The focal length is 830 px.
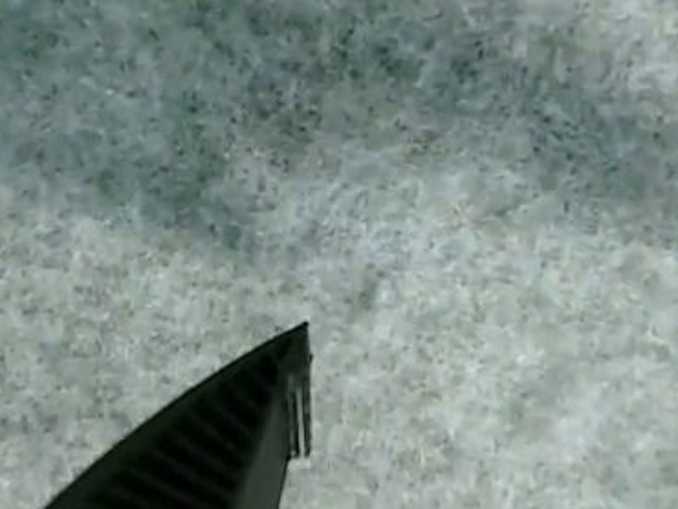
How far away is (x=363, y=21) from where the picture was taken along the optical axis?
125 millimetres

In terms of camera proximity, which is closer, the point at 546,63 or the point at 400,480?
the point at 546,63

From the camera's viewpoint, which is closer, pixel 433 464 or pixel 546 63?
pixel 546 63

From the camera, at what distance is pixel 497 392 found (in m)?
0.142

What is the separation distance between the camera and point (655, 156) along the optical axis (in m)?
0.129

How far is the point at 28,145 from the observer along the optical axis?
0.133 m

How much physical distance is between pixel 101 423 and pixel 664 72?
110 mm

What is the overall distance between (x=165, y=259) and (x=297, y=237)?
22mm

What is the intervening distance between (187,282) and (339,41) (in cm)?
4.7

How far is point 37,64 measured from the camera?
0.422ft

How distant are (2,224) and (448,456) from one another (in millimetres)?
85

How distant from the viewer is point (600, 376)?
0.141 m

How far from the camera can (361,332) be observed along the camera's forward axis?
0.140 m

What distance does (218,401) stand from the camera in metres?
0.109

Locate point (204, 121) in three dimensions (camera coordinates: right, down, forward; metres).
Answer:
(-0.021, -0.021, 0.130)

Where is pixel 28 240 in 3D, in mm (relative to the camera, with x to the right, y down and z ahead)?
(-51, -2, 137)

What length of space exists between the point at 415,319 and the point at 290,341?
0.083ft

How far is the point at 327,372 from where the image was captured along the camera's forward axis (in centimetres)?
14.2

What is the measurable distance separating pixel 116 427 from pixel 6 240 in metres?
0.037

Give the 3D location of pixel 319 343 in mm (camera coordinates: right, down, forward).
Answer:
(-3, 15, 141)
